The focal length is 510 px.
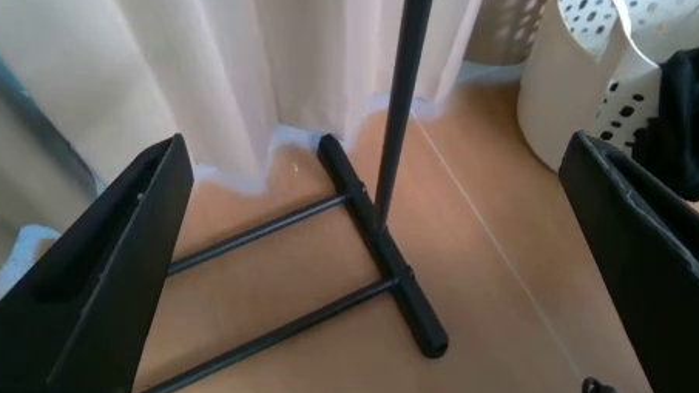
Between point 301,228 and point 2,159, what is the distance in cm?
43.9

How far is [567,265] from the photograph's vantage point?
834 millimetres

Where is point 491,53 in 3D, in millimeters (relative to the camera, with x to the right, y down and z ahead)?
(274, -279, 967)

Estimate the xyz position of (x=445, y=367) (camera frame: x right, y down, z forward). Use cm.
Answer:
(14.0, 25.1, 75.4)

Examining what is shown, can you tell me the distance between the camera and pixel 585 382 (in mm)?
733

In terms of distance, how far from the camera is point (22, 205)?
69.6cm

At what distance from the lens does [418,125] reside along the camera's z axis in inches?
38.07

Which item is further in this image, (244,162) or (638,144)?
(244,162)

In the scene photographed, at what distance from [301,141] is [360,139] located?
0.110 meters

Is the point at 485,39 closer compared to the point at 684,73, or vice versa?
the point at 684,73

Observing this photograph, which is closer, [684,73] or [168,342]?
[684,73]

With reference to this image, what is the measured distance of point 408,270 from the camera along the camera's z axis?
2.604 ft

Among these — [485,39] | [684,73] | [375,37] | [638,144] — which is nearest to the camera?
[684,73]

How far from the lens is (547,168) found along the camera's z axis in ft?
3.030

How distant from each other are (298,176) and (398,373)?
1.224 feet

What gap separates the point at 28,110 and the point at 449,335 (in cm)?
63.7

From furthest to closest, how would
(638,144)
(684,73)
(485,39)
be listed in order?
1. (485,39)
2. (638,144)
3. (684,73)

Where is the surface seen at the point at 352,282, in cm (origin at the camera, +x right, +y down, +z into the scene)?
(0.4, 13.7, 81.1)

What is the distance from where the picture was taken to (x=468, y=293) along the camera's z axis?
0.807 meters

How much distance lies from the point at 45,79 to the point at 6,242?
380mm

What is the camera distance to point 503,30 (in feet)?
2.996

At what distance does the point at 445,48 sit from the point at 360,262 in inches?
14.93

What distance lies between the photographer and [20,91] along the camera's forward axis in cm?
52.8
